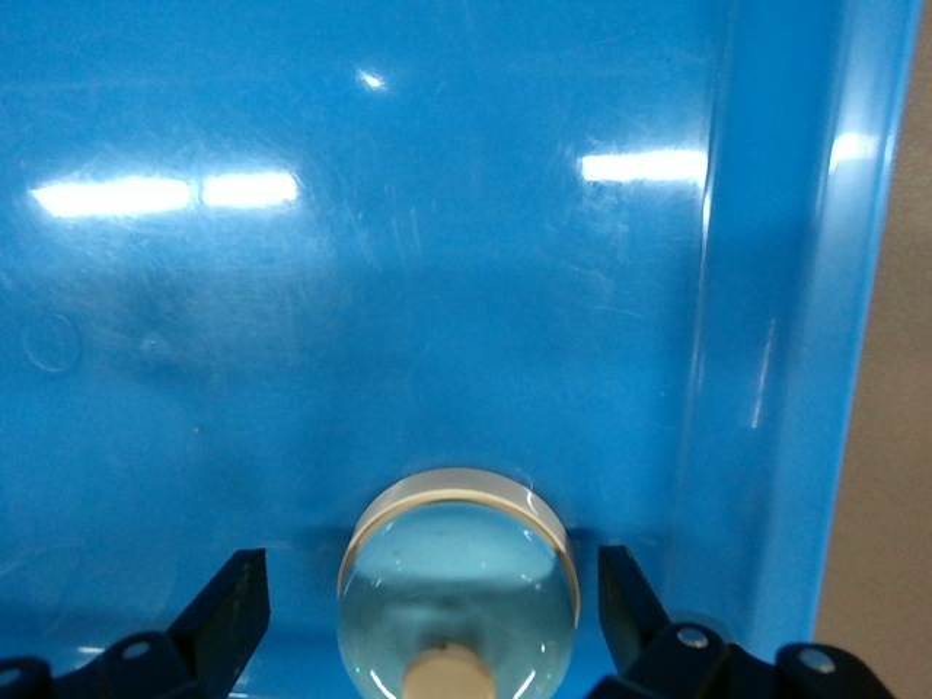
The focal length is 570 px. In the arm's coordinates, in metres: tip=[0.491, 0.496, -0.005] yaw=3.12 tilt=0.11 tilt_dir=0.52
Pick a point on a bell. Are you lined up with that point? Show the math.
Bell: at (457, 584)
Where the gripper would land: (432, 556)
Error right in the picture: about 0.012 m
Error up in the picture: about 0.015 m, after correcting for the viewing angle (in raw pixels, the point is below the landing spot)
Picture right, in the arm's axes = (cos(yaw), sin(yaw)) = (cos(3.12), sin(3.12)) = (-1.000, 0.022)
Picture up, in the arm's axes = (-sin(yaw), cos(yaw)) = (-0.022, -1.000)
Move = error right * picture right + error up * picture up = 0.012 * (-1.000, 0.022) + 0.015 * (-0.022, -1.000) = (-0.012, -0.015) m
Target = tip + move = (0.491, 0.496) + (-0.012, -0.015) = (0.479, 0.481) m
Distance to move = sqrt((-0.012)^2 + (-0.015)^2) = 0.019 m
Lined up (within 0.02 m)? 0.019 < 0.02, so yes
